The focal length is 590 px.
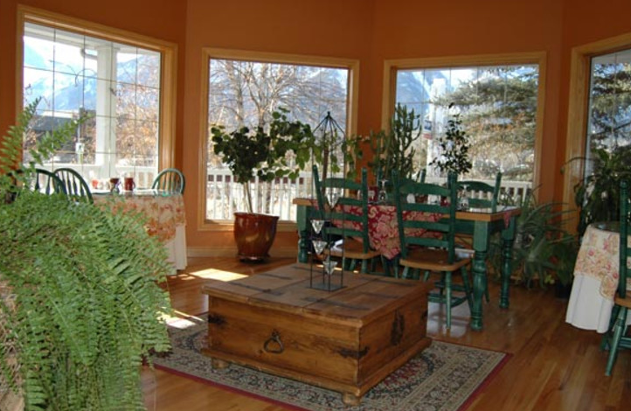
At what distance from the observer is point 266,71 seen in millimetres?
6502

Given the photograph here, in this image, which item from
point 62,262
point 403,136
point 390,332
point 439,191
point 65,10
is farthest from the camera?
point 403,136

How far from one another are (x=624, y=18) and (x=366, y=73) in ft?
8.62

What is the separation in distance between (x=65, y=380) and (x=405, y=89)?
600cm

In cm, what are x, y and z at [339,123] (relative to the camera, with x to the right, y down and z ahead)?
(27, -91, 661)

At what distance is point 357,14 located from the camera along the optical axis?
21.3 feet

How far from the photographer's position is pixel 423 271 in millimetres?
5073

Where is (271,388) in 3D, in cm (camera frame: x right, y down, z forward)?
(-21, 87, 281)

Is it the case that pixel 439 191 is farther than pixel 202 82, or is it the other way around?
pixel 202 82

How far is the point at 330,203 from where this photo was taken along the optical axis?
3674 millimetres

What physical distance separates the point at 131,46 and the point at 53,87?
3.13 ft

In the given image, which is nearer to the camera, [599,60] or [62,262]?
[62,262]

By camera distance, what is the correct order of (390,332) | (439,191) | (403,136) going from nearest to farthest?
(390,332) → (439,191) → (403,136)

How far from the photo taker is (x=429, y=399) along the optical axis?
8.95 ft

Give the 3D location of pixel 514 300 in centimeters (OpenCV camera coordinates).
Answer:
(159, 76, 475)

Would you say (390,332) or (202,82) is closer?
(390,332)

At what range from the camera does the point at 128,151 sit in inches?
228

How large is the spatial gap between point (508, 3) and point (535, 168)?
1647mm

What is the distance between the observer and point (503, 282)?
4476 mm

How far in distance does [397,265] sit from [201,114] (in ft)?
9.85

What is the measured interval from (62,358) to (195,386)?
2068 millimetres

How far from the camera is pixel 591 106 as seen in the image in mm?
5291

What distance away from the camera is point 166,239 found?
4878 millimetres
